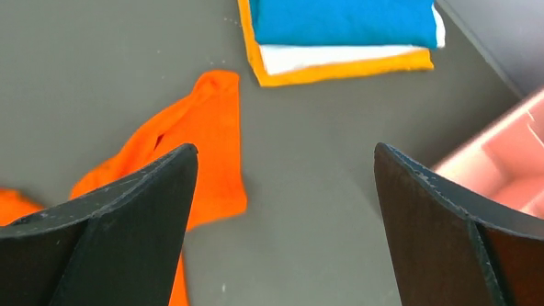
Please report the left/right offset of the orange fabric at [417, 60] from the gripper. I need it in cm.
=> Right 12.9 centimetres
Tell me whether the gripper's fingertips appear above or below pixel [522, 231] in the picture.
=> Above
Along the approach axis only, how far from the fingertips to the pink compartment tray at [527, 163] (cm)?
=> 8.2 centimetres
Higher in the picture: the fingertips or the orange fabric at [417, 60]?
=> The orange fabric at [417, 60]
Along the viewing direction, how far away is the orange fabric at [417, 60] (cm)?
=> 36.4 centimetres
